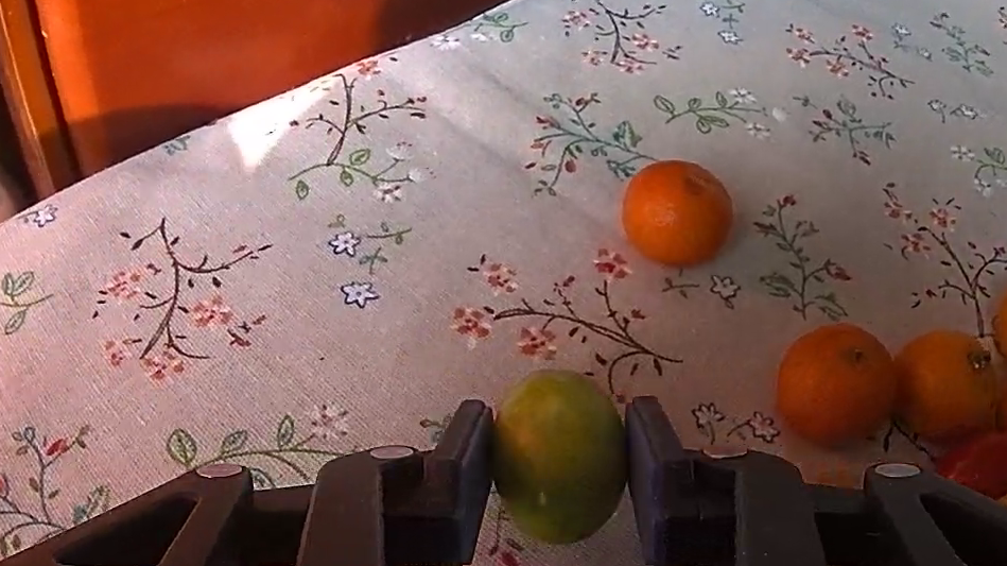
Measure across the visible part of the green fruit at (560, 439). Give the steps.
True size ≈ 3.1 cm
Endpoints: (560, 371), (560, 544)
Size in the image = 544 − 371 = 173 px
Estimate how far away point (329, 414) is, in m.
0.179
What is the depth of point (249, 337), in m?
0.190
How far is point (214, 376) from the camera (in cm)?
17.9
